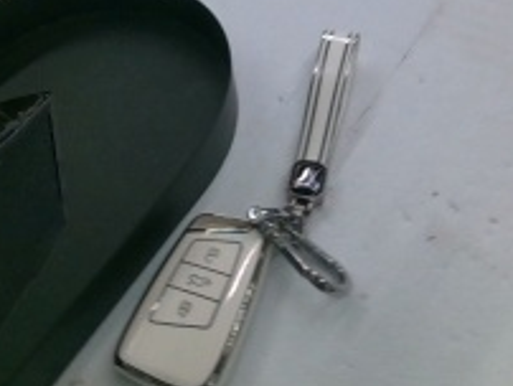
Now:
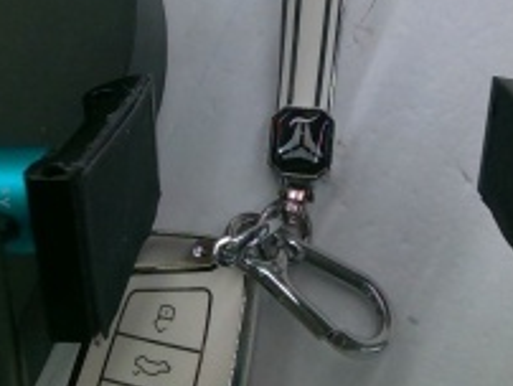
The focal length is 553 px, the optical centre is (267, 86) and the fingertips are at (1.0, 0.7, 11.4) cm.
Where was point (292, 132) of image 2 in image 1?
[302, 172]
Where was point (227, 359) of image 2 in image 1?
[246, 280]
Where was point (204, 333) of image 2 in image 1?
[234, 266]
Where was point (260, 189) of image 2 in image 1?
[280, 203]
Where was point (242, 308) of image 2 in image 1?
[259, 255]
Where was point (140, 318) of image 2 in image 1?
[197, 254]
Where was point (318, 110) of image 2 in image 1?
[319, 163]
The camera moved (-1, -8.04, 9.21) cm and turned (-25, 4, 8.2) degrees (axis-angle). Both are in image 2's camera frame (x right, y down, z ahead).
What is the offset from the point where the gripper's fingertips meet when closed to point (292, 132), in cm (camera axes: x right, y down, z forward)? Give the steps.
Same point in image 1: (302, 172)
Lens distortion: small
With the camera's turn undone = (302, 172) rotated by (25, -4, -8.2) degrees = (258, -77)
Shift in y = -77 - 132 = -209 px
Pixels from centre = -77 - 86 = -163 px
Depth = (focal length · move down - pixels from centre · move ahead) / shift = (553 · (-8.04) - (-163) · 9.21) / (-209) = (-4446.12 - (-1501.23)) / (-209) = -2944.89 / (-209) = 14.1 cm
Right of the camera = (x - centre x) · depth / focal length = (292 - 267) · 14.1 / 553 = 0.6 cm
Down from the camera = (y - centre y) · depth / focal length = (132 - 86) · 14.1 / 553 = 1.2 cm
From the fingertips = (right, down, depth) - fingertips = (0.6, 1.2, 14.1) - (1.0, 0.7, 11.4) = (-0.4, 0.5, 2.7) cm
Between the fingers? no
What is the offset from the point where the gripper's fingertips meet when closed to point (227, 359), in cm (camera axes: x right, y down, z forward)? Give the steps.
Same point in image 1: (246, 280)
Lens distortion: small
With the camera's turn undone = (246, 280) rotated by (25, -4, -8.2) degrees = (218, 36)
Shift in y = 36 - 359 = -323 px
Pixels from centre = 36 - 86 = -50 px
Depth = (focal length · move down - pixels from centre · move ahead) / shift = (553 · (-8.04) - (-50) · 9.21) / (-323) = (-4446.12 - (-460.5)) / (-323) = -3985.62 / (-323) = 12.3 cm
Right of the camera = (x - centre x) · depth / focal length = (227 - 267) · 12.3 / 553 = -0.9 cm
Down from the camera = (y - centre y) · depth / focal length = (359 - 86) · 12.3 / 553 = 6.1 cm
From the fingertips = (right, down, depth) - fingertips = (-0.9, 6.1, 12.3) - (1.0, 0.7, 11.4) = (-1.9, 5.4, 0.9) cm
Between the fingers? no
